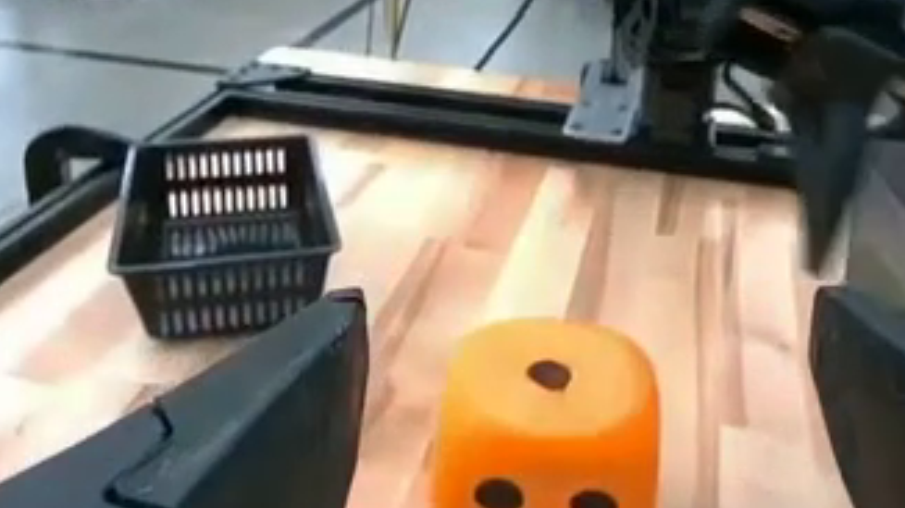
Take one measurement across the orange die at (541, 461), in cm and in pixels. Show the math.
Actual size ≈ 7.8 cm
Endpoints: (434, 457), (656, 467)
Size in the image = √((656 - 434)² + (467 - 457)²) = 222 px
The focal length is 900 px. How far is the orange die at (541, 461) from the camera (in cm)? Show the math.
Distance from the camera = focal length × actual size / size in the image = 900 × 7.8 / 222 = 31.6 cm
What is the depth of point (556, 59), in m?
3.368
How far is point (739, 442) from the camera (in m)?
0.424
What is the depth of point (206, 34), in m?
3.600
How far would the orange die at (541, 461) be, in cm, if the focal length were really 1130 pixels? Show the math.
Distance from the camera = focal length × actual size / size in the image = 1130 × 7.8 / 222 = 39.7 cm
